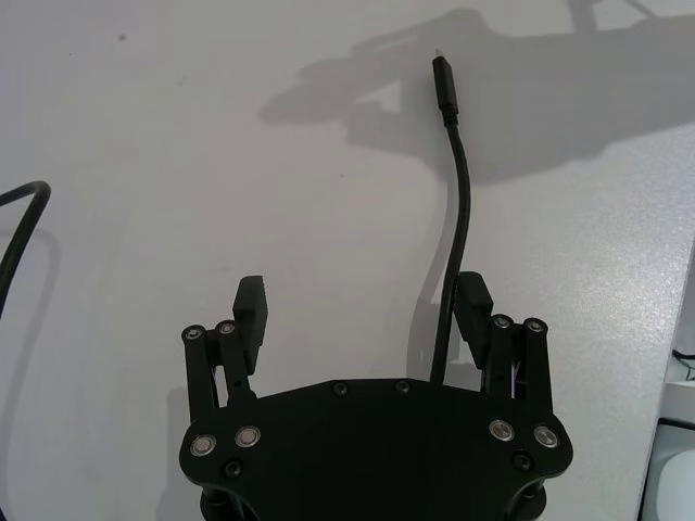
> Measure the straight-line distance from the spot at pixel (395, 288) to the spot at pixel (28, 164). Use mm. Just the number.
229
> Could you figure out which of the spot at pixel (303, 407) and the spot at pixel (57, 465) is farther away?
spot at pixel (57, 465)
> From this vantage point, how far off is the spot at pixel (152, 117) (mm)? Just the number.
247
> How far is the spot at pixel (665, 115) located from the spot at pixel (152, 117) (mm)? Just the number.
265
> From the camera, how far is the spot at pixel (395, 288) (mm)? Just the number.
185
> Estimate how far the spot at pixel (57, 465) lies from the spot at pixel (540, 423) in the physical scene. Use mm. Just the number.
191
> Is the spot at pixel (540, 423) farther from the camera than the spot at pixel (28, 164), or is it the other way around?
spot at pixel (28, 164)
